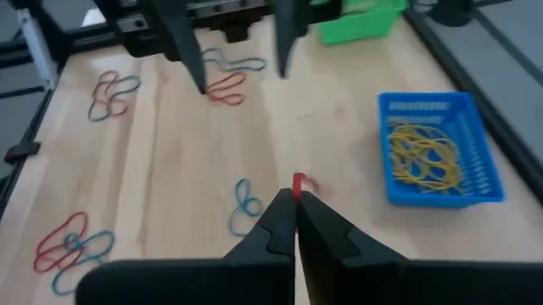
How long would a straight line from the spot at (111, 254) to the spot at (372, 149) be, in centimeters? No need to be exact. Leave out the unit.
38
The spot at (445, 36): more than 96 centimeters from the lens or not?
yes
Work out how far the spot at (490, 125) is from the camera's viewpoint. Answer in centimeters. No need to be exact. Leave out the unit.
37
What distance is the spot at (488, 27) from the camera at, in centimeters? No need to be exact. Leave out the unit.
171
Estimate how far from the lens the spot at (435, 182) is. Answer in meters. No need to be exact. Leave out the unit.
0.34
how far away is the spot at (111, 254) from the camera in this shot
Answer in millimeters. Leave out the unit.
355
